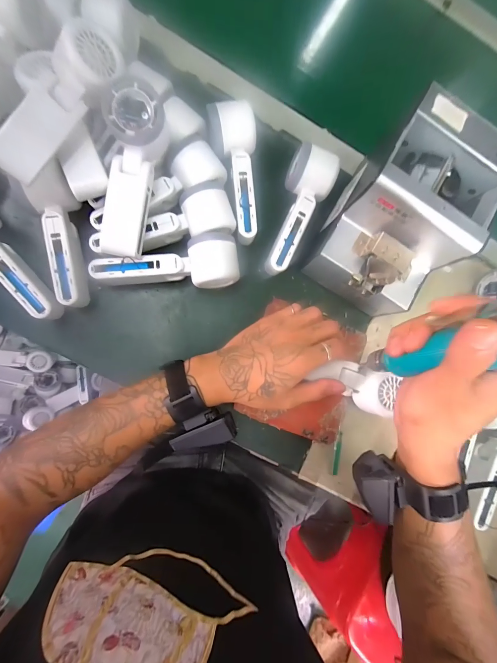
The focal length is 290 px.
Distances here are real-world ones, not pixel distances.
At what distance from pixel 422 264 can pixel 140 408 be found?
34.5 centimetres

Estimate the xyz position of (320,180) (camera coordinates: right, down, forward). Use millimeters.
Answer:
(90, -188, 363)

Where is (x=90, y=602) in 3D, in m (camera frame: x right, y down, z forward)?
(-0.117, 0.202, 0.216)

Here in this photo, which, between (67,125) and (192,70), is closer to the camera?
(67,125)

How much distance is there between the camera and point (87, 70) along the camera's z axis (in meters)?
0.276

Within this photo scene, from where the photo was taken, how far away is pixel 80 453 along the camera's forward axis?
272 mm

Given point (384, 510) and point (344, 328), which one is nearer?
point (384, 510)

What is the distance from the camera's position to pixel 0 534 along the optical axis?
0.233m

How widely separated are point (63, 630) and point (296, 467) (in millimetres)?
262

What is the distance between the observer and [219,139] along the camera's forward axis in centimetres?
34.7

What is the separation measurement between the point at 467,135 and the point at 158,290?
360 millimetres

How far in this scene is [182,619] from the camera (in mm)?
227

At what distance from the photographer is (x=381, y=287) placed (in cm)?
33.0

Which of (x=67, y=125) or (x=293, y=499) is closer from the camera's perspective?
(x=67, y=125)

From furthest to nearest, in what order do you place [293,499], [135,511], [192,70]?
[293,499] > [192,70] > [135,511]

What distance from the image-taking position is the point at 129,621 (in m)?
0.208

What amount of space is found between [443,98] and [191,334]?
355mm

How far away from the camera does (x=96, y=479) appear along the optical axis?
0.294m

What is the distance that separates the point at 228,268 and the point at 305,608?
4.155ft

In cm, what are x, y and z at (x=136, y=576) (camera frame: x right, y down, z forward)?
(-9.5, 20.7, 24.6)

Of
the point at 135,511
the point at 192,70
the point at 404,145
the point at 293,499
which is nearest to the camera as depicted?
the point at 404,145

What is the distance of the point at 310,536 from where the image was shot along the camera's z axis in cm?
105.0

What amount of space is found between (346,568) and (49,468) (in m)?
0.757
